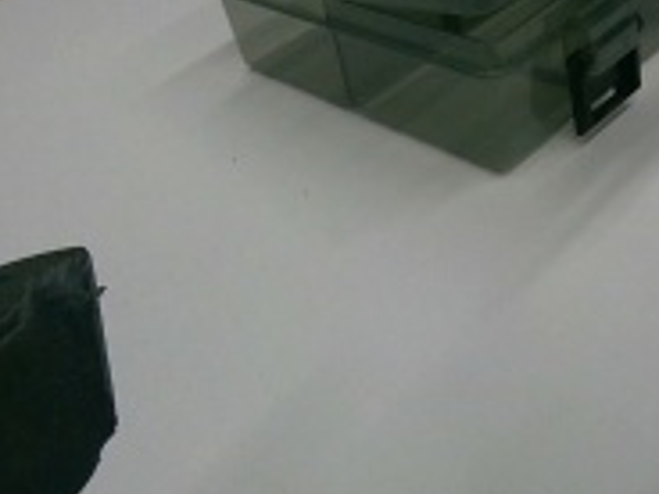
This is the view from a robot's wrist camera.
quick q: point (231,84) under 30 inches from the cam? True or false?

true

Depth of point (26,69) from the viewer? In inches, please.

13.6 inches

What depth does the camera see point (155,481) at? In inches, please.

6.6 inches

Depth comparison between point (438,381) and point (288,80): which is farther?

point (288,80)

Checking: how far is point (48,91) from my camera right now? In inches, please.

12.8 inches

